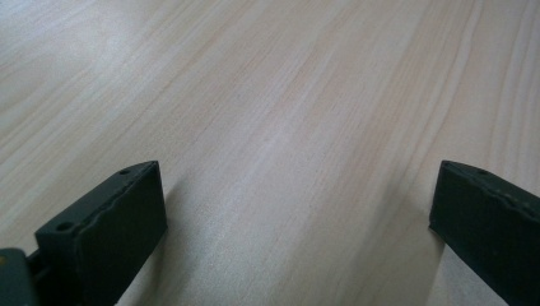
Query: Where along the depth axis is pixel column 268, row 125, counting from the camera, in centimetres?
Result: It's 12 centimetres away.
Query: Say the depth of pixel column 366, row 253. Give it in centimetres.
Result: Somewhere near 10 centimetres.
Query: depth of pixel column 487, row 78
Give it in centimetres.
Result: The camera is 13 centimetres from pixel column 487, row 78.
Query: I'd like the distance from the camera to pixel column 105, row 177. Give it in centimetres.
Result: The camera is 11 centimetres from pixel column 105, row 177.
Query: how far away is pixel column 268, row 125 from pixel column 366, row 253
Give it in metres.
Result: It's about 0.06 metres.
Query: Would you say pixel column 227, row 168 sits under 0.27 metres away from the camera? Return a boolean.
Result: true
